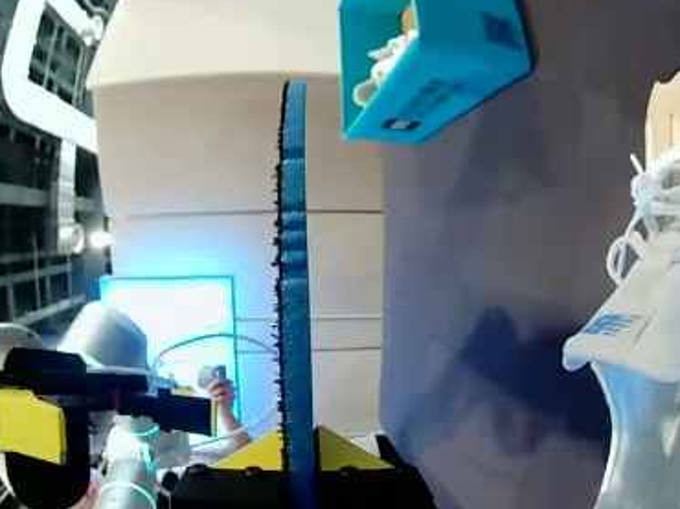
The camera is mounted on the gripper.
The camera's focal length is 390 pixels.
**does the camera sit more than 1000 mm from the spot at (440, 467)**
no

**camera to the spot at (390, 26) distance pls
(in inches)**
27.7 in

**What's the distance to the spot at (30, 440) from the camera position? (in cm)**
9.9 cm

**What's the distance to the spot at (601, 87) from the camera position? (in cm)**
26.6 cm

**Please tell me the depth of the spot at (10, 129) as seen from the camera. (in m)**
3.629 m

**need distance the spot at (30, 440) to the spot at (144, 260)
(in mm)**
1951 mm

